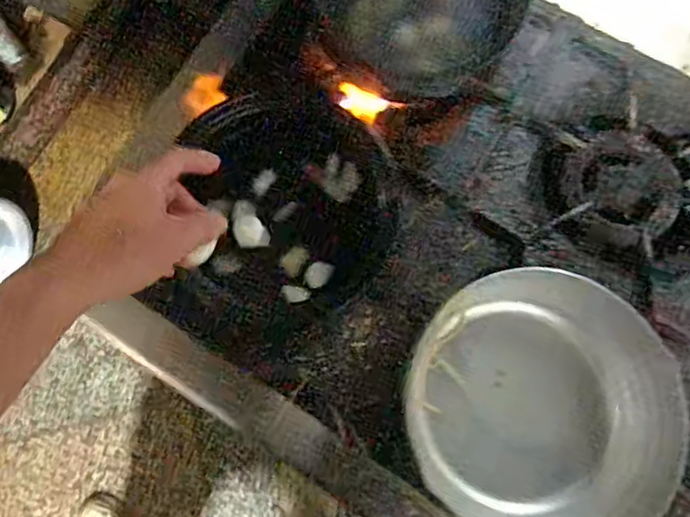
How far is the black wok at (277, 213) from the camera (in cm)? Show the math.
Edges: (288, 88), (288, 307)
Real size ≈ 22.4 cm
Size in pixels = 307 - 88 = 219 px
Focal length ≈ 620 px
Distance from the camera = focal length * real size / size in pixels = 620 * 22.4 / 219 = 63.4 cm
